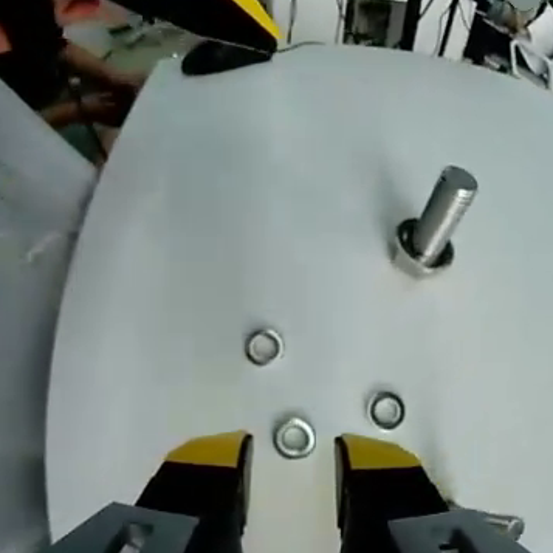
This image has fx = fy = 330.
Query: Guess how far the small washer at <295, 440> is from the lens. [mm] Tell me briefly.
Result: The distance between the lens and the small washer at <295, 440> is 136 millimetres.
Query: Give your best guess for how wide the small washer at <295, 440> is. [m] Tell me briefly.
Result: The physical width of the small washer at <295, 440> comes out to 0.018 metres.
